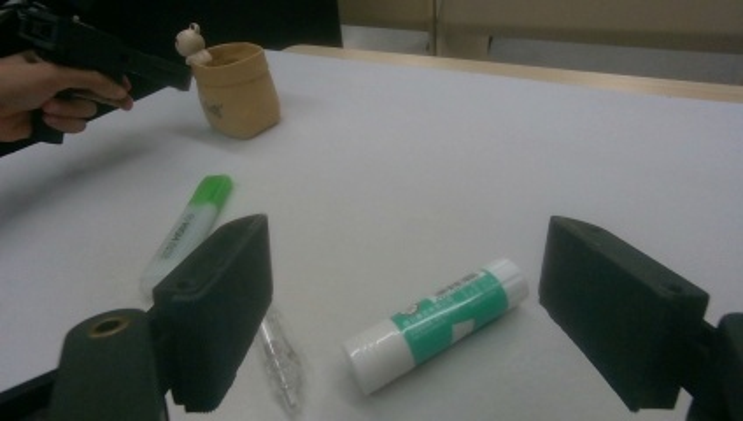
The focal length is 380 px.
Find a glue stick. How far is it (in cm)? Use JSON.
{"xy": [398, 344], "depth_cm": 17.0}
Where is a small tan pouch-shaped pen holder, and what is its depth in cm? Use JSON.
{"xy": [239, 97], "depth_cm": 37.0}
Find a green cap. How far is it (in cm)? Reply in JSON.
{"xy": [214, 186], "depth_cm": 30.8}
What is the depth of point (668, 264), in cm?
21.4
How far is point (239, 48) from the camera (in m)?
0.395
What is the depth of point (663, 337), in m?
0.064
